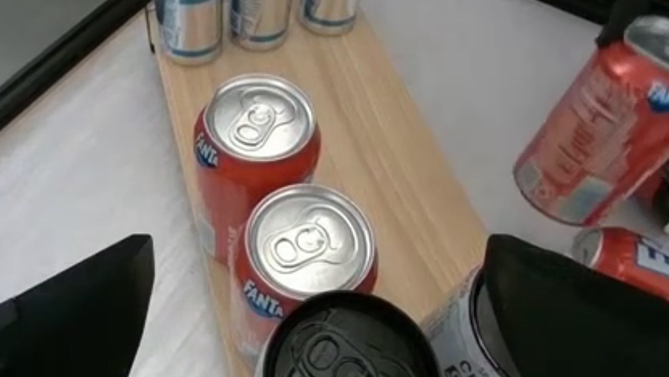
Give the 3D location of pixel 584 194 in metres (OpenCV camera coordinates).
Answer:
(0.151, 0.003, 0.341)

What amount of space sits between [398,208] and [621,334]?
0.309 meters

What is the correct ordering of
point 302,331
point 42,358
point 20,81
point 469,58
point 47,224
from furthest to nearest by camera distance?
point 469,58 > point 20,81 > point 47,224 > point 302,331 > point 42,358

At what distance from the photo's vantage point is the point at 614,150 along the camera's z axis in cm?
31.2

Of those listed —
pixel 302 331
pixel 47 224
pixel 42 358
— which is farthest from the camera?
pixel 47 224

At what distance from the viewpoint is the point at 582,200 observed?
1.137 ft

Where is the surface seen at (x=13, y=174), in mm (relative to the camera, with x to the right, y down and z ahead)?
(-253, -10, 381)

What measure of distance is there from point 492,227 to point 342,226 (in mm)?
251

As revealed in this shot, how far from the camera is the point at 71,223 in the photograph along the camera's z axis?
0.371 meters

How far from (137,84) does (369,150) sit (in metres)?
0.218

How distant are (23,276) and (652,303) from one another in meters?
0.376

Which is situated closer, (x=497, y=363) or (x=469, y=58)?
(x=497, y=363)

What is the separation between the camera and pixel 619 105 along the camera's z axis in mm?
294

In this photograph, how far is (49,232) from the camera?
36.3 centimetres

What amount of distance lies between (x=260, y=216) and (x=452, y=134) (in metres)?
0.308

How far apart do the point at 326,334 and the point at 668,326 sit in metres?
0.107

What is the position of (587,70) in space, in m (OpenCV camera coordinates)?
(0.141, -0.067, 0.311)

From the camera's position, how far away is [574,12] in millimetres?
614

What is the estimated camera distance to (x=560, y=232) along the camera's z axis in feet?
1.486

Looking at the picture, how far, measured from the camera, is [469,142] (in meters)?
0.487

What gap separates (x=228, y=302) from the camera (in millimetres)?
321

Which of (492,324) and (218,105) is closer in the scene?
(492,324)

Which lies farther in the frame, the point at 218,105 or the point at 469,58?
the point at 469,58
